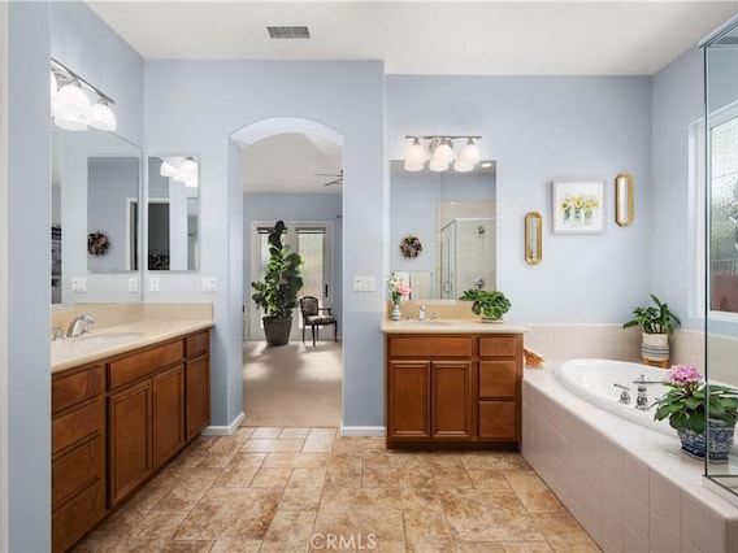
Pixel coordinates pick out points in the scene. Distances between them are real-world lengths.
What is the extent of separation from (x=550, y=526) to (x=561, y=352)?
67.1 inches

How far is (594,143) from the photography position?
138 inches

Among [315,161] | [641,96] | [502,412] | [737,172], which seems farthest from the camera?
[315,161]

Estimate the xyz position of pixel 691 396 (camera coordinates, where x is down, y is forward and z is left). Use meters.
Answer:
(0.45, 1.60, -1.21)

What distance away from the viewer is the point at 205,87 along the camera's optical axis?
3.30 m

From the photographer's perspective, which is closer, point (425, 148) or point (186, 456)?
point (186, 456)

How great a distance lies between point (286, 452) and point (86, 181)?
2.16m

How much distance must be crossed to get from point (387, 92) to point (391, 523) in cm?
305

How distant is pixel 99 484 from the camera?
1987mm

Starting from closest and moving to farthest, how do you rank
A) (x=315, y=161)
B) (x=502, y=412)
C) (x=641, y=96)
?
1. (x=502, y=412)
2. (x=641, y=96)
3. (x=315, y=161)

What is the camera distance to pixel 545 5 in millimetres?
2602

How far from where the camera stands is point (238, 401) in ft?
11.5

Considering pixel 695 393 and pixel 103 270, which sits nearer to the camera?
pixel 695 393

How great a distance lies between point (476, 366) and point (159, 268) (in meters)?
2.43

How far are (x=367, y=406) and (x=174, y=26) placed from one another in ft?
9.61

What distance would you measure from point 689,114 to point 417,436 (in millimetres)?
3020

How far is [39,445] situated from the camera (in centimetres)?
116

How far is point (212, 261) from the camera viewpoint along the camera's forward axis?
3300 mm

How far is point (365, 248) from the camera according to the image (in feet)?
10.8

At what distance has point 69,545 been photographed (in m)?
1.80

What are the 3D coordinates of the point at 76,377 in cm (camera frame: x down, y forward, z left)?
(42, 182, 121)

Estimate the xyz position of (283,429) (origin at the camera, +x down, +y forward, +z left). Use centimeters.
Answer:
(118, 338, 66)

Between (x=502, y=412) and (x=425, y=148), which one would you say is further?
(x=425, y=148)
